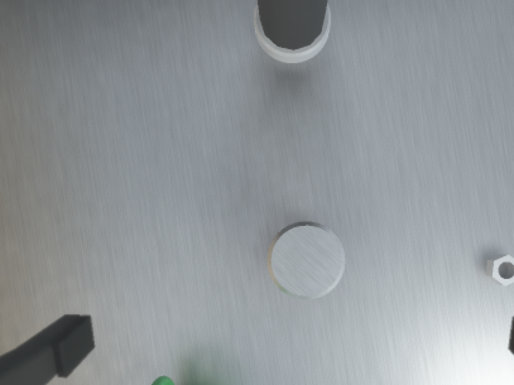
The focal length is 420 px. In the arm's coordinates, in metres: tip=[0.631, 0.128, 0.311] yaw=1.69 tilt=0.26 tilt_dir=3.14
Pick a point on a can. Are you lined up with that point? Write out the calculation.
Can: pixel (306, 260)
Where the gripper would land: (289, 263)
Error right in the picture ≈ 0.015 m
Error up in the picture ≈ 0.003 m
Picture right, in the arm's axes = (cos(yaw), sin(yaw)) = (cos(1.69), sin(1.69)) = (-0.119, 0.993)
Picture up, in the arm's axes = (-sin(yaw), cos(yaw)) = (-0.993, -0.119)
Move = error right × picture right + error up × picture up = 0.015 × (-0.119, 0.993) + 0.003 × (-0.993, -0.119) = (-0.005, 0.015) m
New position = tip + move = (0.631, 0.128) + (-0.005, 0.015) = (0.626, 0.143) m
Length of the move = √((-0.005)² + 0.015²) = 0.016 m
Lined up (within 0.02 m)? 0.016 < 0.02, so yes
